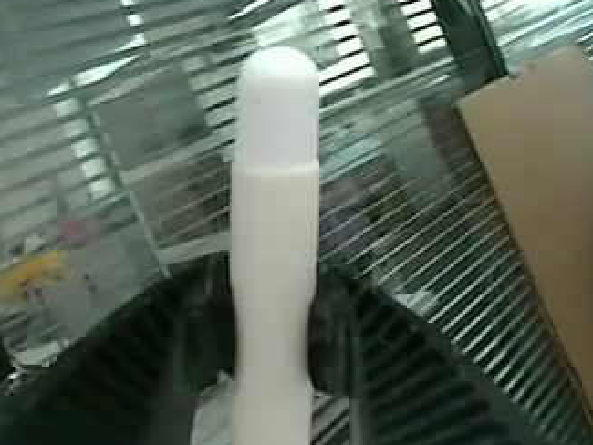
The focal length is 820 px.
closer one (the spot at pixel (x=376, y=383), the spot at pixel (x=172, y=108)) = spot at pixel (x=376, y=383)
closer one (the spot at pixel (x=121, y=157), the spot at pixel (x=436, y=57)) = spot at pixel (x=121, y=157)
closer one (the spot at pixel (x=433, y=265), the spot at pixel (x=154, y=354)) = spot at pixel (x=154, y=354)
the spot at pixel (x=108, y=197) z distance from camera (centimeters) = 86
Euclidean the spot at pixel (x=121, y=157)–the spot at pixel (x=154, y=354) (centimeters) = 79
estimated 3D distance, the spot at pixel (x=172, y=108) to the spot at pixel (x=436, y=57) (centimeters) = 53
